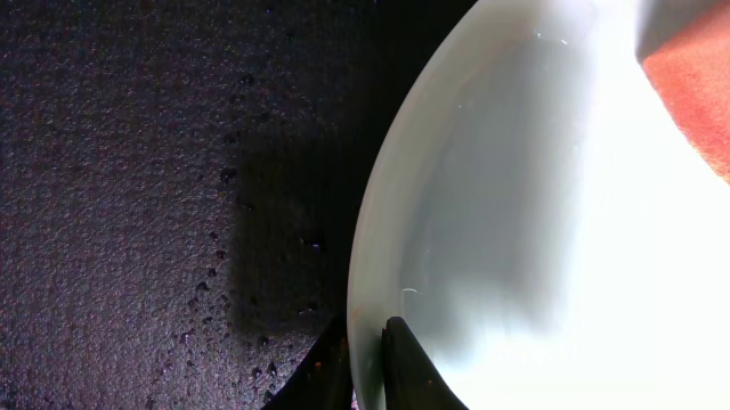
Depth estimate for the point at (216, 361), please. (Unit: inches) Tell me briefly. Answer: The point at (216, 361) sits 4.0 inches from the camera.
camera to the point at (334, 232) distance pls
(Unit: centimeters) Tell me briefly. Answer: Seen from the camera, the point at (334, 232) lies at a depth of 9.8 centimeters.
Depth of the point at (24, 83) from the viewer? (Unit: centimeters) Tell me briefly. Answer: The depth of the point at (24, 83) is 9.0 centimeters.
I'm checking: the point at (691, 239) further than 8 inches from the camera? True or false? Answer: False
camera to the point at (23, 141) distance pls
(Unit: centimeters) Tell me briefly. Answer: From where the picture was taken, the point at (23, 141) is about 9.2 centimeters away.
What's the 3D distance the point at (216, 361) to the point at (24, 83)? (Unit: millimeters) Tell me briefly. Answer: The point at (216, 361) and the point at (24, 83) are 85 millimeters apart.
